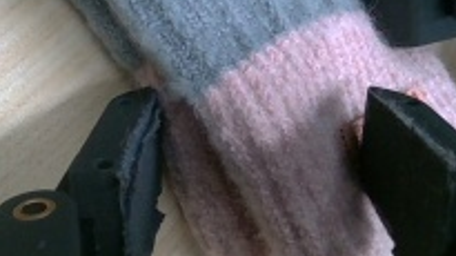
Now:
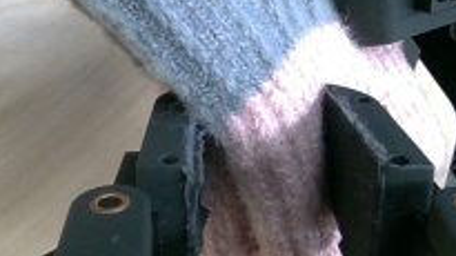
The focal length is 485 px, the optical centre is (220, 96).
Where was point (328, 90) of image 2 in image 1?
moved
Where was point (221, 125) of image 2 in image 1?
moved
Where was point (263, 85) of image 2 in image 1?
moved
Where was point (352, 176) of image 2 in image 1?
on the gripper
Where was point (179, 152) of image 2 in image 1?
on the gripper
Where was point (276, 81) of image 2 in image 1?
moved
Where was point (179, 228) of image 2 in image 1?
on the gripper
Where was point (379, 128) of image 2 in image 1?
on the gripper
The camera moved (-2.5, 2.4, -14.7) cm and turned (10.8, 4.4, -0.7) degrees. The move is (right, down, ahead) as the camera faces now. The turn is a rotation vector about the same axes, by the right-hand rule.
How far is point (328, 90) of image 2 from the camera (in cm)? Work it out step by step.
Same point in image 1: it moved, so can't triangulate
Depth by eye ≈ 10.0 cm
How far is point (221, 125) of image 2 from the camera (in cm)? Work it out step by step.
Same point in image 1: it moved, so can't triangulate
Depth by eye ≈ 8.9 cm
